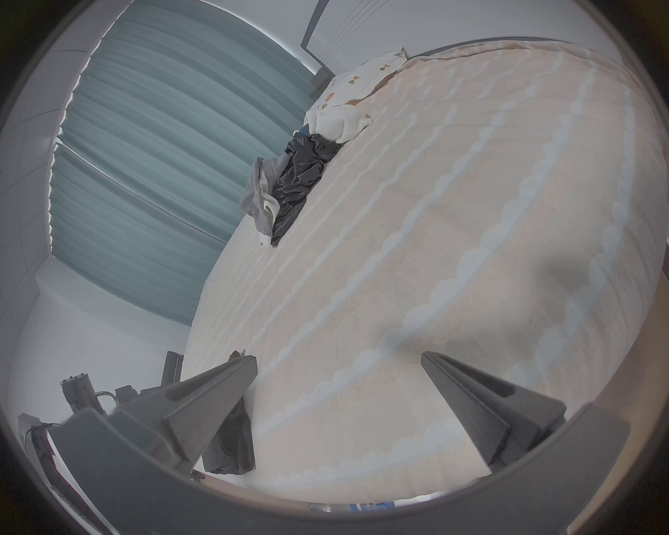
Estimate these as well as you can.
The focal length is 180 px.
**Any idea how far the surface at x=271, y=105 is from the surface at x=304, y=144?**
About 1264 millimeters apart.

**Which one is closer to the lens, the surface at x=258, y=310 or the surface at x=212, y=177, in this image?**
The surface at x=258, y=310 is nearer the lens.

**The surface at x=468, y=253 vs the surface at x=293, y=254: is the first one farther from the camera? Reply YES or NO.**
NO.

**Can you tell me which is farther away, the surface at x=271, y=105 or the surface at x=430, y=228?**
the surface at x=271, y=105

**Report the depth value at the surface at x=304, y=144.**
Looks like 389 millimeters.

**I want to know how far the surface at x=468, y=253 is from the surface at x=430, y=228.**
About 44 millimeters, straight-line.

